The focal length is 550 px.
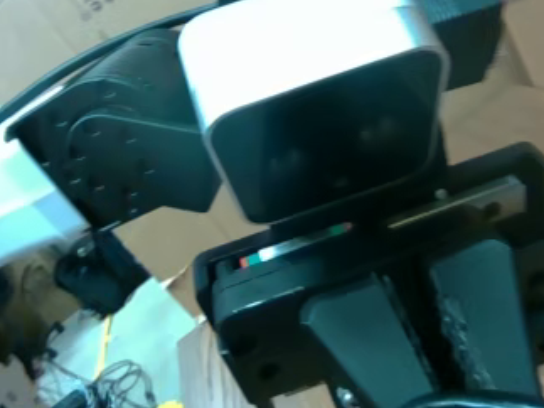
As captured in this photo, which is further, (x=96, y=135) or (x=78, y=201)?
(x=78, y=201)

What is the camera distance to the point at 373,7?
90 mm

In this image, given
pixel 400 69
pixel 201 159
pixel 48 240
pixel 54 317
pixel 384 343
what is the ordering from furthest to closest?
pixel 54 317 > pixel 48 240 > pixel 201 159 > pixel 384 343 > pixel 400 69

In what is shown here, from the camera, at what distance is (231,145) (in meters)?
0.094

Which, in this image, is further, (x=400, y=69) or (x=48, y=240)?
(x=48, y=240)

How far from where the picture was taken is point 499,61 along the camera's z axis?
1.015m

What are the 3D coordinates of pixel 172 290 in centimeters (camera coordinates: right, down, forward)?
(-18.3, 16.1, 101.7)

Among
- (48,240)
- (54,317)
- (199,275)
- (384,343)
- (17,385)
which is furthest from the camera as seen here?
(54,317)

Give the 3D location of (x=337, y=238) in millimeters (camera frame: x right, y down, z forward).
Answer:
(17, 9, 140)

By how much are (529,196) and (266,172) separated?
0.269ft

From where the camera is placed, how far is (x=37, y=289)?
376.9 centimetres

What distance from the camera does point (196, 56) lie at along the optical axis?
0.302 feet

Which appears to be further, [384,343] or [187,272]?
[187,272]

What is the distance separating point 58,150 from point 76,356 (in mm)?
3673

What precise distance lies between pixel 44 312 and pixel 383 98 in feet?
13.576

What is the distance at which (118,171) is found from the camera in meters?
0.216

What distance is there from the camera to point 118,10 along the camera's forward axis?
0.883 m

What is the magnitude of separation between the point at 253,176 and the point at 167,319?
3.252m

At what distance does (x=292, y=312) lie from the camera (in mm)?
135

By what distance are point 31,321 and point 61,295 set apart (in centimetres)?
27.2

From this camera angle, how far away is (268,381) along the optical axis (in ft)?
0.517

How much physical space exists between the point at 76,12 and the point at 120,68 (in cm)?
74.6

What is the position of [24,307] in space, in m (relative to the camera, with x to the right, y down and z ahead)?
(-1.700, 0.714, 3.787)
